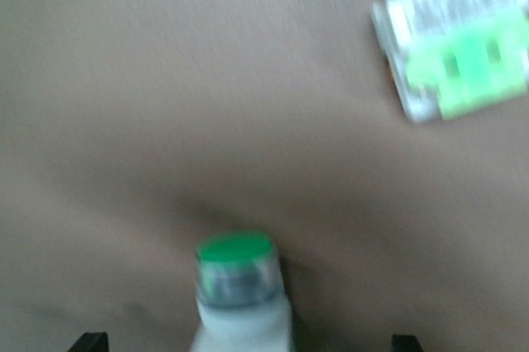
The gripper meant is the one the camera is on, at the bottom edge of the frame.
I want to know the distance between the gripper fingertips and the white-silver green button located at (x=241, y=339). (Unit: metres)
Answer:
0.020 m.
